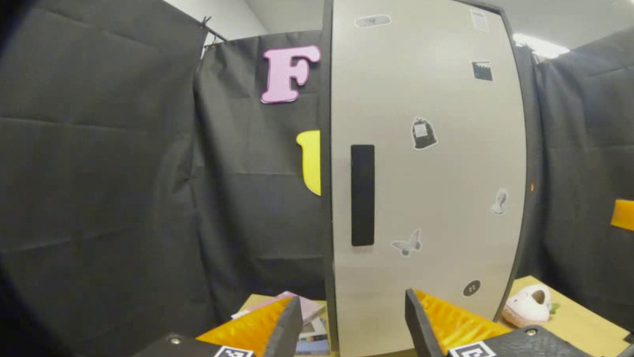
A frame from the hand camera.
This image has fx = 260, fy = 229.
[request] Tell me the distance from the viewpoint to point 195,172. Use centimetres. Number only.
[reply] 96
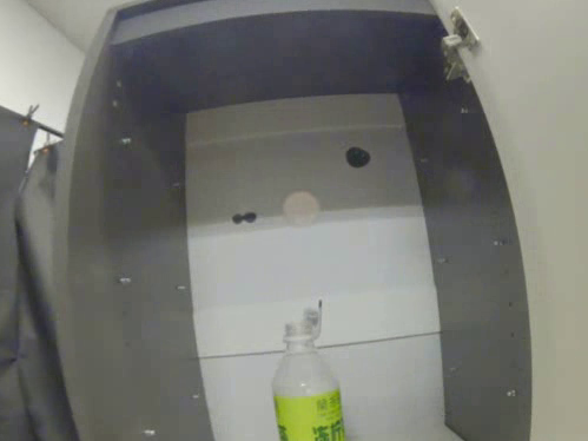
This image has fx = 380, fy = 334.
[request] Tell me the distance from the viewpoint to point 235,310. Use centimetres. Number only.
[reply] 54
